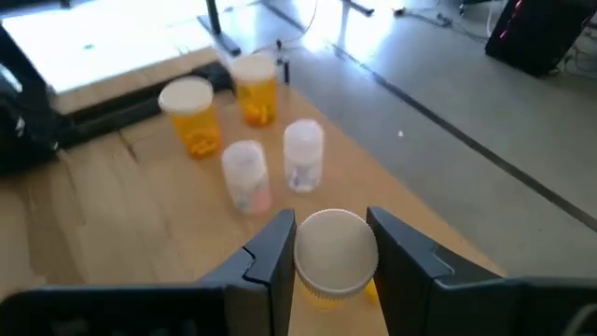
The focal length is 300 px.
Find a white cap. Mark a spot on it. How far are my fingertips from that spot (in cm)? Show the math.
Where the fingertips would meet: pixel (334, 220), depth ≈ 10.9 cm
White cap: pixel (333, 251), depth ≈ 8.5 cm
Ahead = object depth − fingertip depth = 8.5 − 10.9 = -2.4 cm
Right of the fingertips ≈ -0.3 cm
Down from the fingertips ≈ 0.5 cm
Straight-line distance = √(ahead² + right² + down²) = √((-2.4)² + (-0.3)² + 0.5²) = 2.5 cm
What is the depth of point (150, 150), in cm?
31.0
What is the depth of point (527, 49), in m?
2.191
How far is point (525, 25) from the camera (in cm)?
212.8
